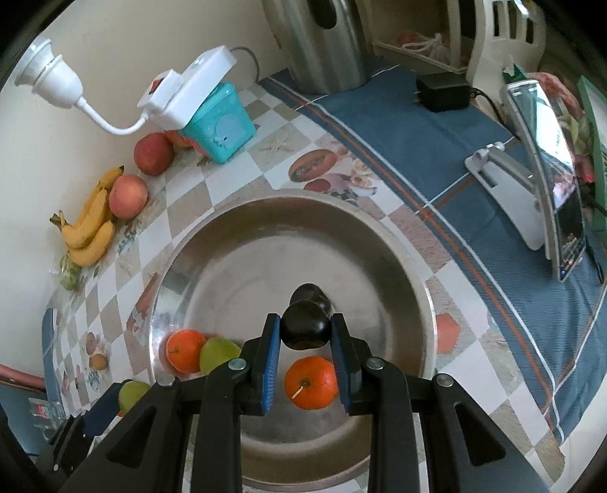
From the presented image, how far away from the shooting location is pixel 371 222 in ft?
0.481

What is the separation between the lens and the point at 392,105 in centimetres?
22.4

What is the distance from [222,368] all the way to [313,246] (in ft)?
0.419

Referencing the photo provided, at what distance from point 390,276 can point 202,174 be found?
261 millimetres

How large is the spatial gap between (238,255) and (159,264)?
0.115m

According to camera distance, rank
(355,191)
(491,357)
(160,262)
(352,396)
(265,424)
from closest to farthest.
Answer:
(352,396) → (491,357) → (265,424) → (355,191) → (160,262)

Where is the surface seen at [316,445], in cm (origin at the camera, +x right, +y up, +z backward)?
(1.0, -13.4, -12.9)

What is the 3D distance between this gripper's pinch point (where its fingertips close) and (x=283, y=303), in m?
0.054

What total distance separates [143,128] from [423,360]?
50.2cm

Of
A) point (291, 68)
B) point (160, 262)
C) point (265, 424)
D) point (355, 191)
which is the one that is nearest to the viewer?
point (265, 424)

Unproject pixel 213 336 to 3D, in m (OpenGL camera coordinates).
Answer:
(-0.078, -0.067, -0.187)

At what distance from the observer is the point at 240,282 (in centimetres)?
19.7

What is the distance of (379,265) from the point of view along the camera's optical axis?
150 millimetres

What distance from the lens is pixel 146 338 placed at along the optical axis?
173mm

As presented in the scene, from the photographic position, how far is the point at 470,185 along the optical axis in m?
0.164

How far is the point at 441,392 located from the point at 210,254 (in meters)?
0.202

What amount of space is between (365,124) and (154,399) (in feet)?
0.936

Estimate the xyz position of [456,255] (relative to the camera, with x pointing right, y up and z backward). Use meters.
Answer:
(0.118, 0.004, -0.150)

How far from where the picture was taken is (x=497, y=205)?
0.150 m

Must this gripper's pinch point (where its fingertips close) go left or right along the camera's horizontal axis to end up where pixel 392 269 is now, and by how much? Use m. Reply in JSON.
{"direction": "right", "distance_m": 0.056}

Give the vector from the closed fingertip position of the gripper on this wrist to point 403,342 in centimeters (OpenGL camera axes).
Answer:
(6.3, -1.5, -0.2)

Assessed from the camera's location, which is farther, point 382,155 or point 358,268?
point 382,155

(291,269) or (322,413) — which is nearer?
(322,413)

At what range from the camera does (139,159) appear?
0.279m

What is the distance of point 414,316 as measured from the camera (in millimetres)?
124

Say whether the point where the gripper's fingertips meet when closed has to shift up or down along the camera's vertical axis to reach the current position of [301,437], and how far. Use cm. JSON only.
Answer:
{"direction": "down", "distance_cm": 9.5}
